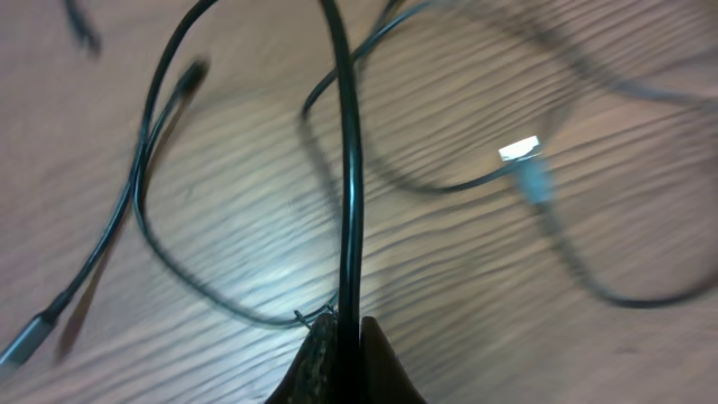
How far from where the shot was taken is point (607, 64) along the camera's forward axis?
0.26 m

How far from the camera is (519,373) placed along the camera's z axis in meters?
0.20

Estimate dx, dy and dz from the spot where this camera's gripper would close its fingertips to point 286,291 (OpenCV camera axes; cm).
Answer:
(-4.0, 1.8, 11.6)

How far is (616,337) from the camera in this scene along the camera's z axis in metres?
0.21

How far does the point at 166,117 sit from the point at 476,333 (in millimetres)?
234

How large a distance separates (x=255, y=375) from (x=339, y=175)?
12.4 centimetres

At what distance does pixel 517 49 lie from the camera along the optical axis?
25.9 cm

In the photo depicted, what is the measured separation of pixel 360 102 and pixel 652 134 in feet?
0.66

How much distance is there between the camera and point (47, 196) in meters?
0.22

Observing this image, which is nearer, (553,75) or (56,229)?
(56,229)

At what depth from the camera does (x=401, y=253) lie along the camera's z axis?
21.9 centimetres

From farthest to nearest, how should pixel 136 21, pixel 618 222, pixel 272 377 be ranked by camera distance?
pixel 136 21
pixel 618 222
pixel 272 377

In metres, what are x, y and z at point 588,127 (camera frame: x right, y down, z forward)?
(0.158, -0.049, 0.246)

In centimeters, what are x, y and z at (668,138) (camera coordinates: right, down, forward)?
(21.3, -4.2, 24.5)

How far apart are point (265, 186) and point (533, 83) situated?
0.644ft

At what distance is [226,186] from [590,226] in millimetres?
230

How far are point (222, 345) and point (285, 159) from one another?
0.11 meters

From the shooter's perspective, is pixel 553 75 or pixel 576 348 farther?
pixel 553 75

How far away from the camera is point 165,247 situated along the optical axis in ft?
0.70

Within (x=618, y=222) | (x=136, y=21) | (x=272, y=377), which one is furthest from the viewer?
(x=136, y=21)

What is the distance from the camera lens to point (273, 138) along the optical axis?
0.771 ft

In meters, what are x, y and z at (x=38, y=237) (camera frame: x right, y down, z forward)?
(-0.188, 0.022, 0.213)

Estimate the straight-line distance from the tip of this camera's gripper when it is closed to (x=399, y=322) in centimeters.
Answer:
12.2

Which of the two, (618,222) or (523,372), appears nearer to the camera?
(523,372)

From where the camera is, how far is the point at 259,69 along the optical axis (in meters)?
0.25

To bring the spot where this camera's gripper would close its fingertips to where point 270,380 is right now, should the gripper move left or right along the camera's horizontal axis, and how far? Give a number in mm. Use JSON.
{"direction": "left", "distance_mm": 46}

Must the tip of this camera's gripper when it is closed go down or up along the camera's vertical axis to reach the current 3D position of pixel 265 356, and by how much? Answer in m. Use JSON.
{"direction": "down", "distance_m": 0.052}
